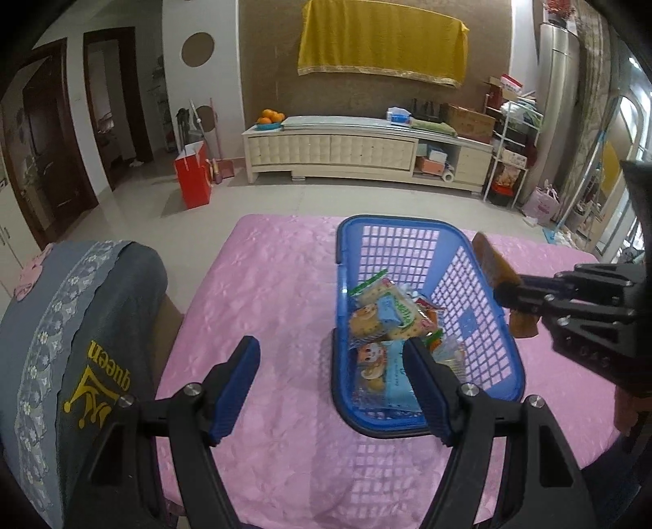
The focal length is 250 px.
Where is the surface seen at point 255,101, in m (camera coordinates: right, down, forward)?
(-0.565, -1.302, 1.498)

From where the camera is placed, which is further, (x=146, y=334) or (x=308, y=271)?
(x=146, y=334)

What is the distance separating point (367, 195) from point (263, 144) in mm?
757

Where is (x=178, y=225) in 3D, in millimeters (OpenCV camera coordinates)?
(-923, -294, 1297)

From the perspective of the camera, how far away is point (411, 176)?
1.54 m

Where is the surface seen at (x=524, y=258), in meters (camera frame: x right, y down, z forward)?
(0.468, -0.037, 0.466)

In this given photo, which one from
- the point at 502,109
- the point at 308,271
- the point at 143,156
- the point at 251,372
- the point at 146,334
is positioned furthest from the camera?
the point at 143,156

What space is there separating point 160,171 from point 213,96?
1130 millimetres

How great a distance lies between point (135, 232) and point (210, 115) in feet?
3.40

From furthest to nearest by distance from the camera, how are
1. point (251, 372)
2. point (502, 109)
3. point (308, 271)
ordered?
1. point (502, 109)
2. point (308, 271)
3. point (251, 372)

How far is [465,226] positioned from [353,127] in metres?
0.91

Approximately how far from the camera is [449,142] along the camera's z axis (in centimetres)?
133.1

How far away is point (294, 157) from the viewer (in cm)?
149.2

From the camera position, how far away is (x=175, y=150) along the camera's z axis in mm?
2479

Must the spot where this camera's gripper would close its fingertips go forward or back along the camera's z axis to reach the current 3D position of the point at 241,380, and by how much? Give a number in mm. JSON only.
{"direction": "back", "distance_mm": 44}

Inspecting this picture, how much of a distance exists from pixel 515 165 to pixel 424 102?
802mm

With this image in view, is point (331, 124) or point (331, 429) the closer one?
point (331, 429)

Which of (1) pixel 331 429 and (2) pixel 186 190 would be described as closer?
(1) pixel 331 429

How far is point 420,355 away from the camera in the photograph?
9.4 centimetres

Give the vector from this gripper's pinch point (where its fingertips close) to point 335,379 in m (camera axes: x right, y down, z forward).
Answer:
(0.004, 0.044, 0.043)

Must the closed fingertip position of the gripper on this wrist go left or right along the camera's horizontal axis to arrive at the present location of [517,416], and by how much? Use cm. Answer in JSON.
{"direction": "right", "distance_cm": 6.3}

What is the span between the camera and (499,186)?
1.44 meters

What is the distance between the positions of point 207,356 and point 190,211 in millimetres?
1414

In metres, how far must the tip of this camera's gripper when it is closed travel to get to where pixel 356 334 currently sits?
0.17

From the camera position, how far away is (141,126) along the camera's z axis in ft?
6.72

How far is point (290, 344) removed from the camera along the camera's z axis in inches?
12.91

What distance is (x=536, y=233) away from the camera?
4.361 ft
